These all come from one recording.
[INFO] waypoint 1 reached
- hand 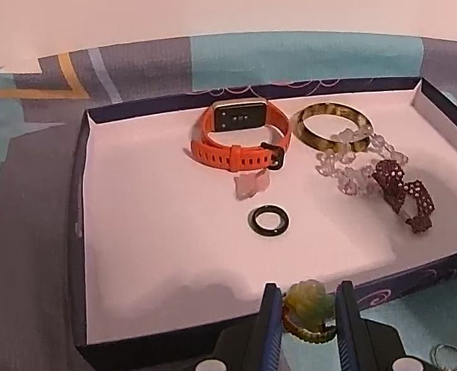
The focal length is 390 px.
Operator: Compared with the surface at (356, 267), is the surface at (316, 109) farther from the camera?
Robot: yes
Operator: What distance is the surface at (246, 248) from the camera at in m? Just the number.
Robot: 0.217
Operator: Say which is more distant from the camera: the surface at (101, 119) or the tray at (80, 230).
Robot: surface at (101, 119)
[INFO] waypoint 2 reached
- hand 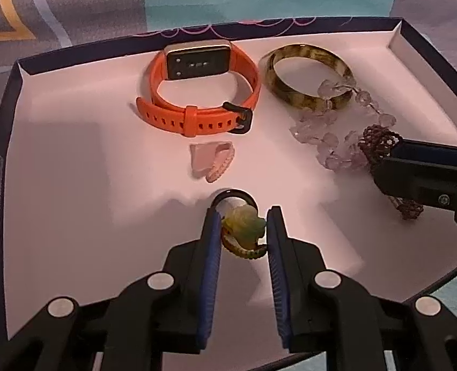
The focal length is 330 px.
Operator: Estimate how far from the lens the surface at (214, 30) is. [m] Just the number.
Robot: 0.194
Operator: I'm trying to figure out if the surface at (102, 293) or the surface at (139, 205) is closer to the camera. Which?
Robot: surface at (102, 293)
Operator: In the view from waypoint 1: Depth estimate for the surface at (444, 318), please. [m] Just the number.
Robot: 0.178
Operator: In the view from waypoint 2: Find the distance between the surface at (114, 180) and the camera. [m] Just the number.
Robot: 0.161
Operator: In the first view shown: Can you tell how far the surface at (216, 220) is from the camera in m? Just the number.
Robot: 0.234
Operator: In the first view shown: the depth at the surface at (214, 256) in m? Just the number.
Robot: 0.214
